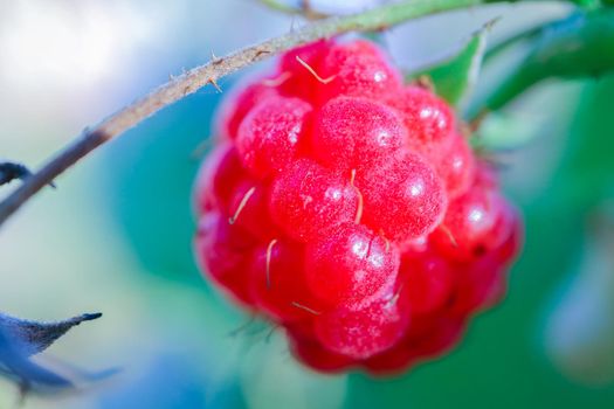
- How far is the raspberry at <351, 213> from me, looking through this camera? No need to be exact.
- Approximately 0.06 metres
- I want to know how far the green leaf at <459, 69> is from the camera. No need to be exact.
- Approximately 0.06 metres
